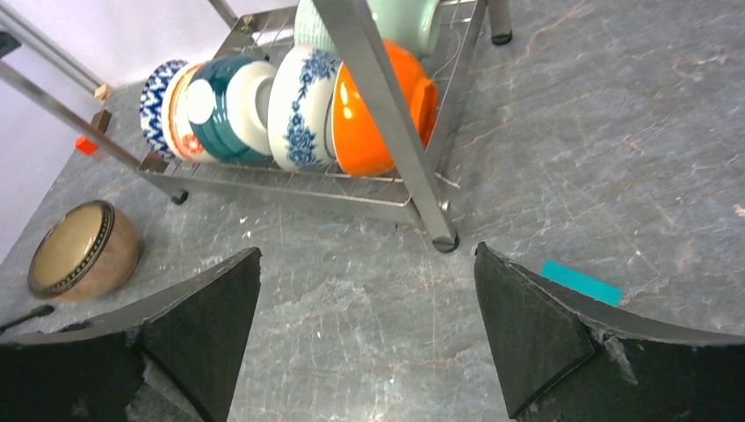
To line up with the blue-and-white bowl at (x=156, y=83), the gripper must shift left.
Ignoring sideways offset, the orange bowl at (x=363, y=156) is ahead of the fingertips along the approach axis by fourteen centimetres.
Ignoring sideways offset, the blue-and-white bowl at (x=156, y=83) is ahead of the fingertips along the approach axis by twenty-seven centimetres.
